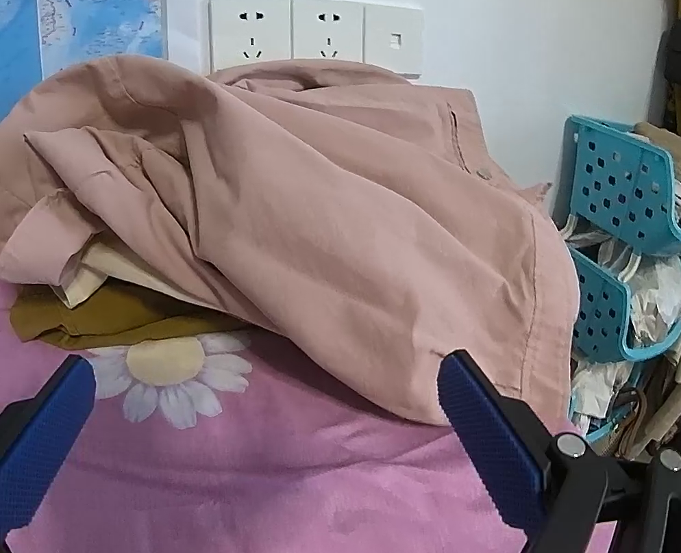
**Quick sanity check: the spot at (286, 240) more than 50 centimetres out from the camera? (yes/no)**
no

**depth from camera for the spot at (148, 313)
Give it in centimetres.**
33.3

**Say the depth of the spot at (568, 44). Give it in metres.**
0.583

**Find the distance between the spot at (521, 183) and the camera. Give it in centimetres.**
68.5

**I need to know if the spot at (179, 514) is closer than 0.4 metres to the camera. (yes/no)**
yes

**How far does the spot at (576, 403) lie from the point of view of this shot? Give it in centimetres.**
75.6

